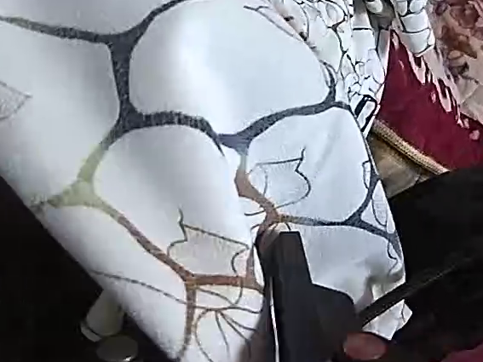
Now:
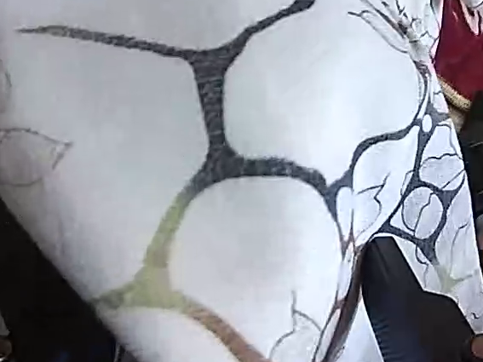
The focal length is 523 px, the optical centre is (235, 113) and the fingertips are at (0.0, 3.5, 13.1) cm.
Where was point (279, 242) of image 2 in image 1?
[170, 169]
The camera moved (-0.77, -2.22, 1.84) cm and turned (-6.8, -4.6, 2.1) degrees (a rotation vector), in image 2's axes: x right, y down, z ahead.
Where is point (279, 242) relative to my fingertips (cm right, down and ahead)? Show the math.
In image 1: (170, 169)
Lens distortion: small
Without the rotation = (170, 169) rotated by (6.8, 4.6, -2.1) degrees = (214, 108)
Disparity in y = 108 - 242 = -134 px
Pixels from centre = 108 - 113 = -5 px
Depth = (focal length * move down - pixels from centre * move ahead) / disparity = (523 * (-2.22) - (-5) * 1.84) / (-134) = (-1161.06 - (-9.2)) / (-134) = -1151.86 / (-134) = 8.6 cm
Right of the camera = (x - centre x) * depth / focal length = (279 - 235) * 8.6 / 523 = 0.7 cm
Down from the camera = (y - centre y) * depth / focal length = (242 - 113) * 8.6 / 523 = 2.1 cm
From the fingertips = (right, down, depth) - fingertips = (0.7, 2.1, 8.6) - (0.0, 3.5, 13.1) = (0.7, -1.4, -4.5) cm
If I closed now, would that point be between the fingertips? no
